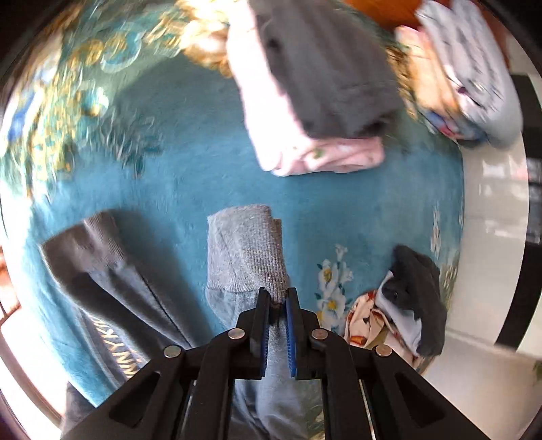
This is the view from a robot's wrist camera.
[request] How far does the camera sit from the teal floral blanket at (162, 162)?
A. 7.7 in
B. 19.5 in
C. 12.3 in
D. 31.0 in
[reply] A
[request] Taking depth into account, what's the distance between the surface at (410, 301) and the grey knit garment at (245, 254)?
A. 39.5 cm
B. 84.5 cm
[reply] A
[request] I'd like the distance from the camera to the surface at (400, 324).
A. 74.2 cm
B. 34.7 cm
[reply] B
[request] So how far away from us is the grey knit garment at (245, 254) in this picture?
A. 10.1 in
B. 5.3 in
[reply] B
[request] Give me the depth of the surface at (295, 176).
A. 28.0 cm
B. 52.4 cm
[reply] A
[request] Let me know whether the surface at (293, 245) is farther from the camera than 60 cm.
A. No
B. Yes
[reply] A
